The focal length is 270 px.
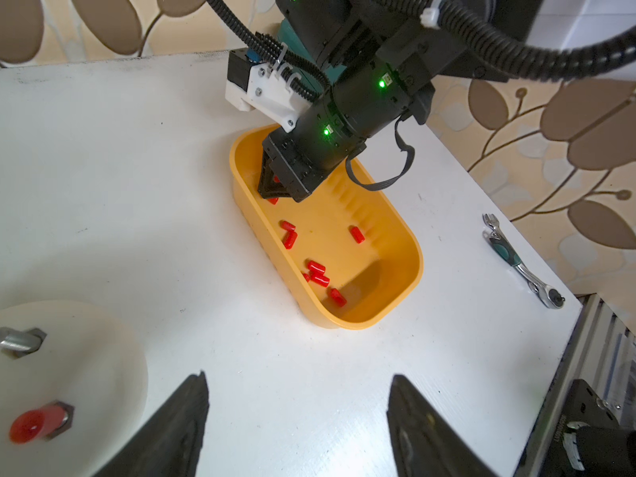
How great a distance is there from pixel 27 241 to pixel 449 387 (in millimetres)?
483

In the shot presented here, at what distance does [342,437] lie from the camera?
0.27 metres

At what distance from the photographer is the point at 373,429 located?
285 mm

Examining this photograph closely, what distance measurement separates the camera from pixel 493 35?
0.451 ft

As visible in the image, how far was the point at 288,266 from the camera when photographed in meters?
0.27

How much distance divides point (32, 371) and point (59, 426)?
0.097ft

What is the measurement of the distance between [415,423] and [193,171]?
34.2 cm

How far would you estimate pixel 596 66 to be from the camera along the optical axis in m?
0.12

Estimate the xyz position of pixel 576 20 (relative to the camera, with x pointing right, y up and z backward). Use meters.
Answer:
(0.129, 0.103, -0.145)

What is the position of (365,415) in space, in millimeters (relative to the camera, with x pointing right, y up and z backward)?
(49, -176, -288)

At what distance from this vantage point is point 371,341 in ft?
1.07

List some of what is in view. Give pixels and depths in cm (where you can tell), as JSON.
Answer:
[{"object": "white dome", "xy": [92, 354]}, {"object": "red sleeve", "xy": [37, 423], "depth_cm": 10.5}, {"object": "yellow-orange tray", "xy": [392, 231], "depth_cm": 35.2}]

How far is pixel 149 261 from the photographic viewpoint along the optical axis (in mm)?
266

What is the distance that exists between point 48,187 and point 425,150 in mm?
586

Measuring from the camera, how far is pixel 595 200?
0.51 m

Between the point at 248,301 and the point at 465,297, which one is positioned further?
the point at 465,297

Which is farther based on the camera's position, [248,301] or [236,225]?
[236,225]

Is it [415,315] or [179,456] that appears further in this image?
[415,315]
